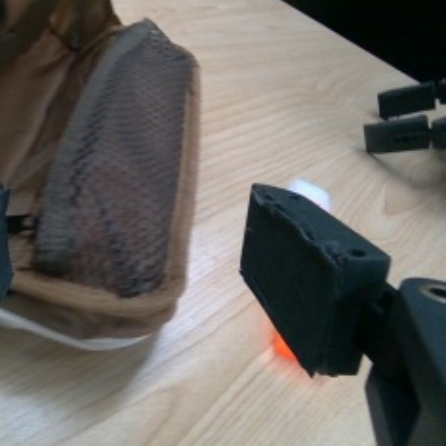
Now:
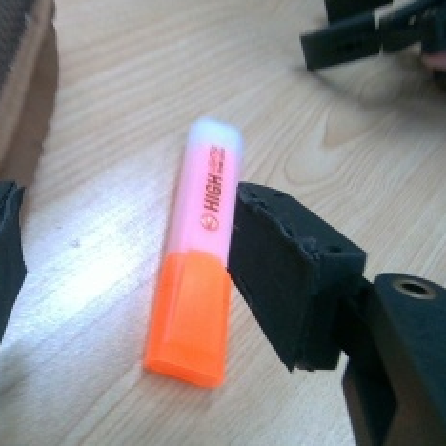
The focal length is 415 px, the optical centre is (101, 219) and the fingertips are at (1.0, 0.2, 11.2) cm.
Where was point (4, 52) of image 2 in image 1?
[175, 114]
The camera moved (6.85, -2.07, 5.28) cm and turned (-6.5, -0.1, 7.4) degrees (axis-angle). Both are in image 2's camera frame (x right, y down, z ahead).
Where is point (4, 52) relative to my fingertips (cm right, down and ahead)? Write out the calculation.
In image 1: (175, 114)
Lens distortion: small
Corrected for the turn = (175, 114) rotated by (6.5, 0.1, -7.4) degrees = (161, 53)
Disparity in x = 161 − 4 = 157 px
Pixels from centre = 161 − 101 = 60 px
Depth = (focal length × move right − pixels from centre × move ahead) / disparity = (415 × 6.85 − 60 × 5.28) / 157 = (2842.75 − 316.8) / 157 = 2525.95 / 157 = 16.1 cm
Right of the camera = (x − centre x) × depth / focal length = (4 − 101) × 16.1 / 415 = -3.8 cm
Down from the camera = (y − centre y) × depth / focal length = (52 − 219) × 16.1 / 415 = -6.5 cm
From the fingertips = (right, down, depth) − fingertips = (-3.8, -6.5, 16.1) − (1.0, 0.2, 11.2) = (-4.8, -6.7, 4.9) cm
Between the fingers? no
